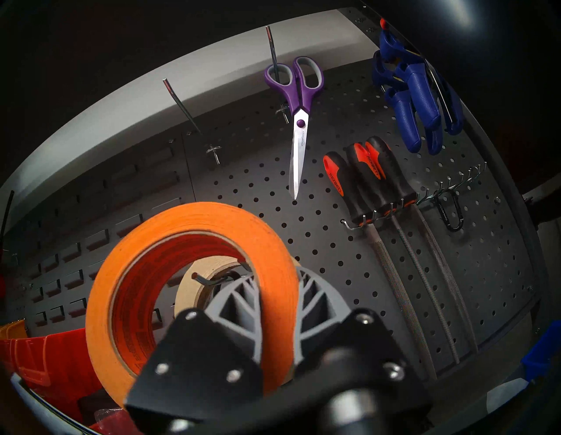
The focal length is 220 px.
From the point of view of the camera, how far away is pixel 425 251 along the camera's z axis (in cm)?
25.9

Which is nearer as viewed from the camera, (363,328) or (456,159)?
(363,328)

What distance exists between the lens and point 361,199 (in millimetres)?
262

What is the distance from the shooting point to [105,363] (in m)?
0.086

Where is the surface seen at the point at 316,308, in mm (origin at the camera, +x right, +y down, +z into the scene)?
(16, 38, 86)

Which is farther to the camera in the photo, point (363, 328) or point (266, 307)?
point (266, 307)

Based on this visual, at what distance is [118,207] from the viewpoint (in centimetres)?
33.8

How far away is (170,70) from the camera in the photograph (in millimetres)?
575

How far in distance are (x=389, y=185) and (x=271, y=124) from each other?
0.205 m

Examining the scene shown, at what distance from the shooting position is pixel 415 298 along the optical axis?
0.247 meters

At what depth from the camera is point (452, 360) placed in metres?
0.217

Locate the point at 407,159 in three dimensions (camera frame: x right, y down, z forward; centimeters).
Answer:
(19.6, -8.5, 30.1)

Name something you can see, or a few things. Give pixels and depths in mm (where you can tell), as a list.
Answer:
- orange roll (194, 273)
- pegboard (334, 243): 281 mm
- wire hook (212, 281)

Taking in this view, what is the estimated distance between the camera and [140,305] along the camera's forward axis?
122mm

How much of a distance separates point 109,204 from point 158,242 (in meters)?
0.320

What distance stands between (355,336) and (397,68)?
314 millimetres

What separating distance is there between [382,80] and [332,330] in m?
0.345

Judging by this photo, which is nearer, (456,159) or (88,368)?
(88,368)
